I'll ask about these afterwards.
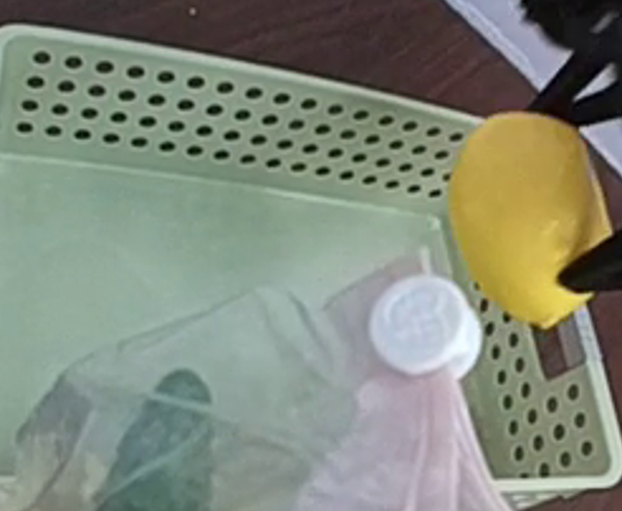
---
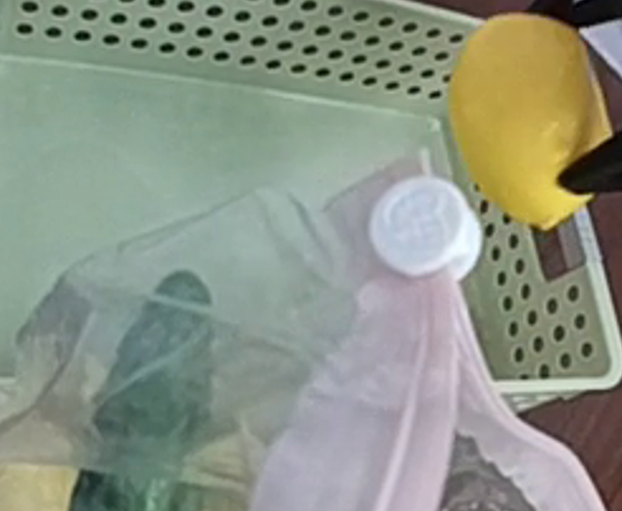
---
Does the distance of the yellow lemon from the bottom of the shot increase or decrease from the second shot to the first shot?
decrease
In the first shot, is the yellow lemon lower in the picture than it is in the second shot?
yes
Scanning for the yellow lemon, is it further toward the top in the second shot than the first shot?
yes
